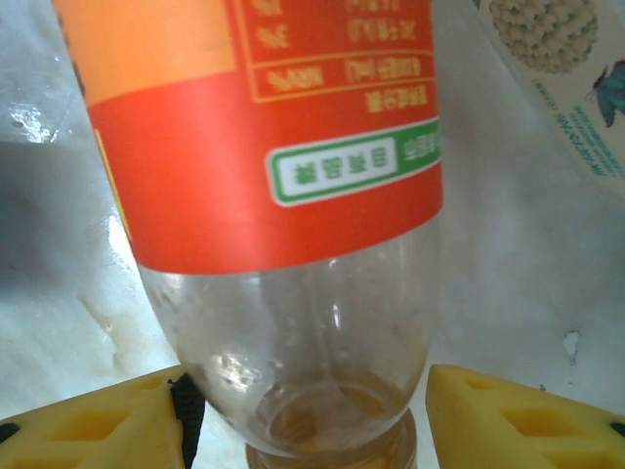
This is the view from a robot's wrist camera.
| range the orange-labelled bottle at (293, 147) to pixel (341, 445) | 5.6 cm |
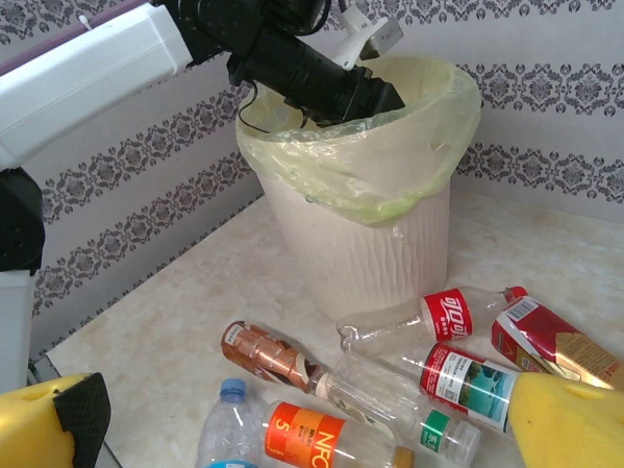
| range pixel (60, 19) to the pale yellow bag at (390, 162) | 59.3 cm |
